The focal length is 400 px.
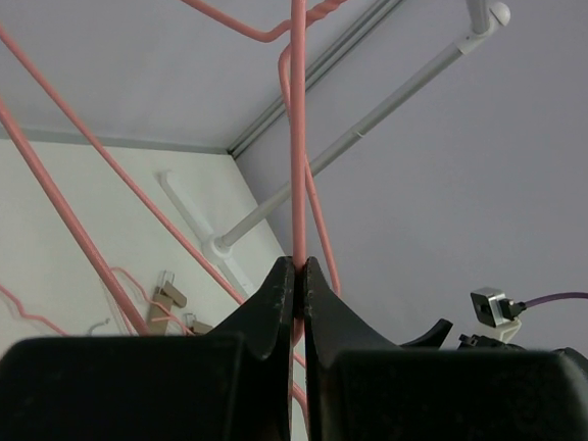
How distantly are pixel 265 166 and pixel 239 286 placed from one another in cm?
38.0

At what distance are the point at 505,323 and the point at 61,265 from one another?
0.591m

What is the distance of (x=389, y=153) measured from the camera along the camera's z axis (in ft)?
2.864

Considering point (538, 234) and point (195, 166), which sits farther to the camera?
point (195, 166)

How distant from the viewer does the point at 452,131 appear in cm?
80.1

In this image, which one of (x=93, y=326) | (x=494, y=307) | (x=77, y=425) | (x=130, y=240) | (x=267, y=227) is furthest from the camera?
(x=267, y=227)

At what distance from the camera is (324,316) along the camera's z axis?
0.089 m

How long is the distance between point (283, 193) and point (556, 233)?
1.672ft

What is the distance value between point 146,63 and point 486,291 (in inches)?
24.64

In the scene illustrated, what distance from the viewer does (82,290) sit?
0.568m

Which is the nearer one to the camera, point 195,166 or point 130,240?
point 130,240

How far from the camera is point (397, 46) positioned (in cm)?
84.2

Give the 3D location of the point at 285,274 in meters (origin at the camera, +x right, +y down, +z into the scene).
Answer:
(-0.003, 0.016, 0.121)

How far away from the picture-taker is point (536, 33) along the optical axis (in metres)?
0.713

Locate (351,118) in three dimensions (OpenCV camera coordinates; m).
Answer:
(0.132, -0.232, 0.909)

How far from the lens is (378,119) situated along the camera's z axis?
56.5 centimetres

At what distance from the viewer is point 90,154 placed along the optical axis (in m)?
0.710
